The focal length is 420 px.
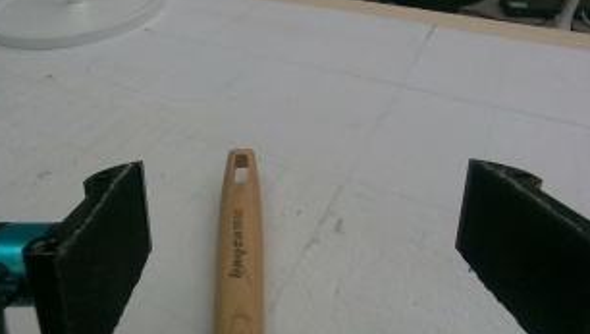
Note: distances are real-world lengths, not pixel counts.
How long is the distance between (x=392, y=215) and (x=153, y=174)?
0.505 feet

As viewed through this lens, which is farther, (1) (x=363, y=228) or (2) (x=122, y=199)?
(1) (x=363, y=228)

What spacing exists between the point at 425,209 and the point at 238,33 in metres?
0.280

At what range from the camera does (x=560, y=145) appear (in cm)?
29.9

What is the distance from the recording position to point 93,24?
43.5cm

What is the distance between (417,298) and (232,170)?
11.9 centimetres

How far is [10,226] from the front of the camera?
7.1cm

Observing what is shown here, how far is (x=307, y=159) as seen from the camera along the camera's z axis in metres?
0.285

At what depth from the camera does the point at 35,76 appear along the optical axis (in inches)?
14.63

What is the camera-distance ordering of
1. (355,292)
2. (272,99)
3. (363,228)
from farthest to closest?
1. (272,99)
2. (363,228)
3. (355,292)

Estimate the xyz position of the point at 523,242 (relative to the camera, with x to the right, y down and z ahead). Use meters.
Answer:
(0.043, 0.014, 0.083)

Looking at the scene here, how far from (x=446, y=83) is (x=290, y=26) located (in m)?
0.177

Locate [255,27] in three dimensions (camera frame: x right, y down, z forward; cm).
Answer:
(-4.3, -14.8, 44.5)

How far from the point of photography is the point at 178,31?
43.9 cm

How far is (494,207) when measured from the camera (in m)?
0.091

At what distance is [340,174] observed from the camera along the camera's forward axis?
27.4 centimetres

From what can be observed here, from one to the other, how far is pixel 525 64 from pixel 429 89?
10.0cm

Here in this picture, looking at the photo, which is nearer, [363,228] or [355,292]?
[355,292]

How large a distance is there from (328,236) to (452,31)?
295 millimetres

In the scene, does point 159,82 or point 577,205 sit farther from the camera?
point 159,82

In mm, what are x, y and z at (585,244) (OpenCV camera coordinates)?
(45, 12, 69)

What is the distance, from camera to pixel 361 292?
0.210 metres

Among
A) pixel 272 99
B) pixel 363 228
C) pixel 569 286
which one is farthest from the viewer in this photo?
pixel 272 99
